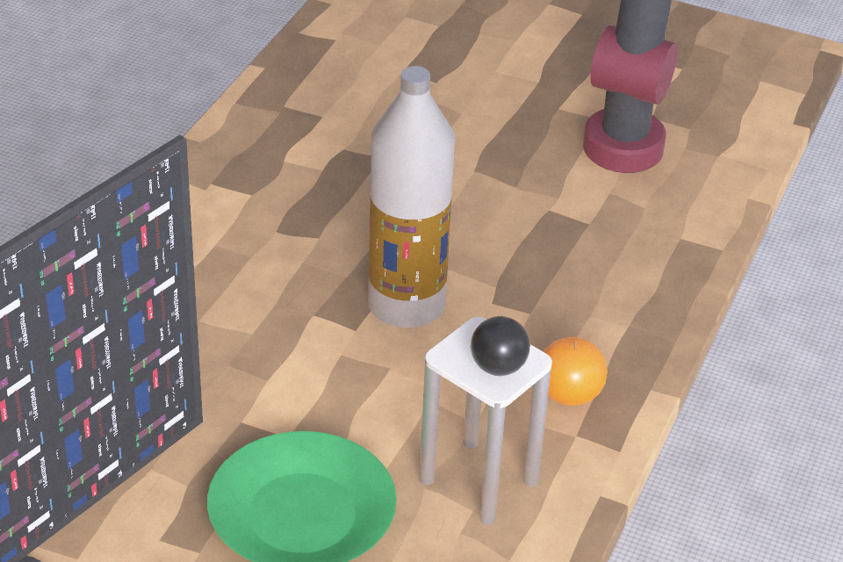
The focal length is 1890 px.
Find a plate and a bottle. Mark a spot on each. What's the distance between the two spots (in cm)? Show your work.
Plate: at (301, 499), depth ≈ 189.7 cm
Bottle: at (410, 206), depth ≈ 199.0 cm
Difference in the image plane ≈ 31.7 cm
Depth difference = 199.0 - 189.7 = 9.3 cm
Distance = √(difference in the image plane² + depth difference²) = √(31.7² + 9.3²) = 33.0 cm
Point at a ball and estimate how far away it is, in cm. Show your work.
Pixel: (500, 346)
Edge pixels: (500, 316), (500, 375)
Span in the image = 375 - 316 = 59 px
Actual span ≈ 5.5 cm
Distance = focal length · actual span / span in the image = 1890 · 5.5 / 59 = 176.2 cm
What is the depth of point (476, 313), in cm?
212.5
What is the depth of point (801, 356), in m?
3.017
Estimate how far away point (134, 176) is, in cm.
156.5
